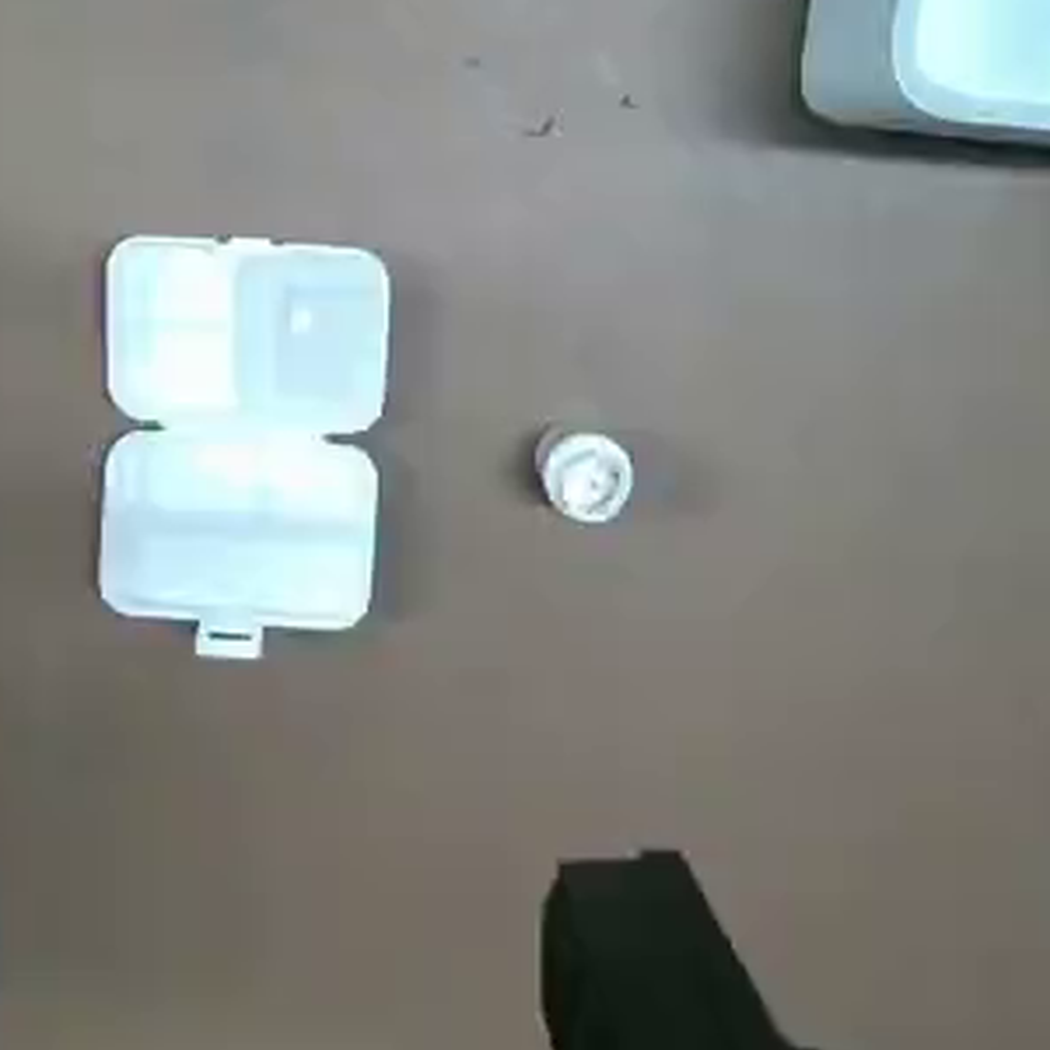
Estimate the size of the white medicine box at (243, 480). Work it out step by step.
True size: about 16.2 cm
Endpoints: (239, 657), (249, 244)
Size in pixels = sqrt((249 - 239)^2 + (657 - 244)^2) = 413 px
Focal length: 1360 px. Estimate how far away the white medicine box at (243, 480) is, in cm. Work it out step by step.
Distance from the camera = focal length * true size / size in pixels = 1360 * 16.2 / 413 = 53.3 cm
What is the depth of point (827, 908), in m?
0.60
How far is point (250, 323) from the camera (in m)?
0.53
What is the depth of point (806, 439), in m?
0.55
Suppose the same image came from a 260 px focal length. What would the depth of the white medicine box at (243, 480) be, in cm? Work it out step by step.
Distance from the camera = focal length * true size / size in pixels = 260 * 16.2 / 413 = 10.2 cm
